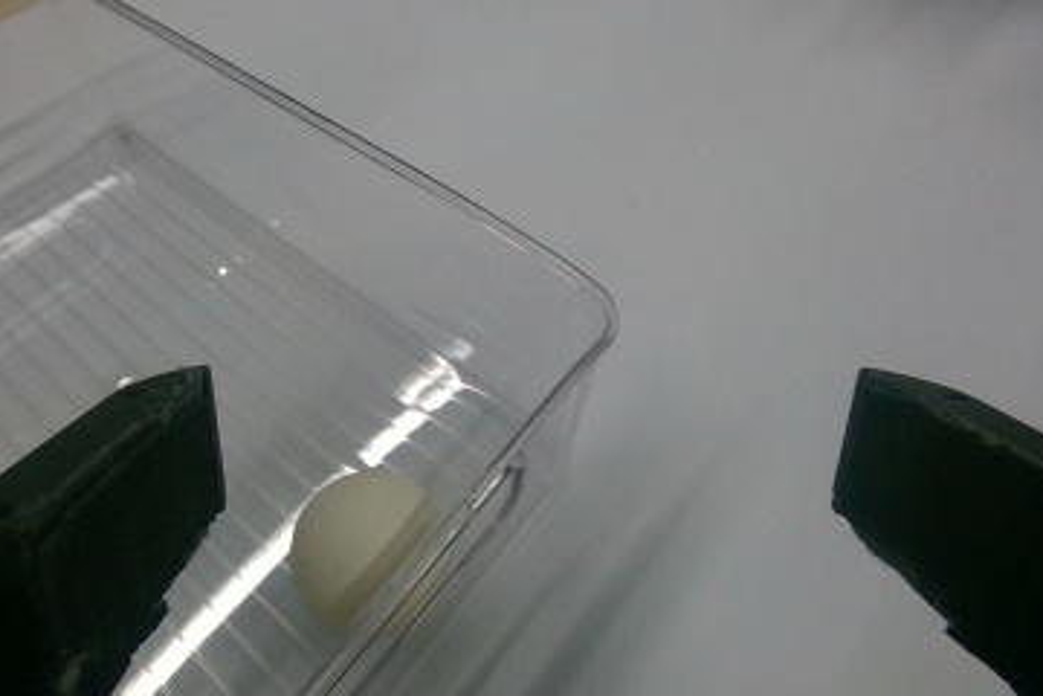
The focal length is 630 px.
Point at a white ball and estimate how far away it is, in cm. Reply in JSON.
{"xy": [372, 514], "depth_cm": 16.2}
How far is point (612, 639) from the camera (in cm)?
17.7
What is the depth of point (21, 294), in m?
0.24
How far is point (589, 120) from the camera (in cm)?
28.8
